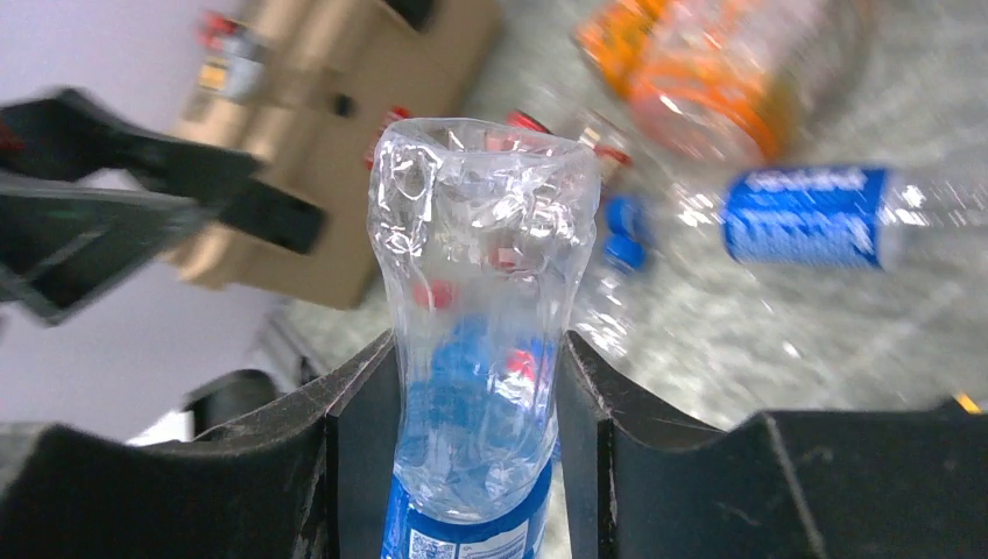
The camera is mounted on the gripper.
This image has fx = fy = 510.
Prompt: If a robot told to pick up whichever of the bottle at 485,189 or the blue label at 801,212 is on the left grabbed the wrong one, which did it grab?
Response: The blue label

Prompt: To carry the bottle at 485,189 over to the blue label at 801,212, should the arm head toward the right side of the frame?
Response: Yes

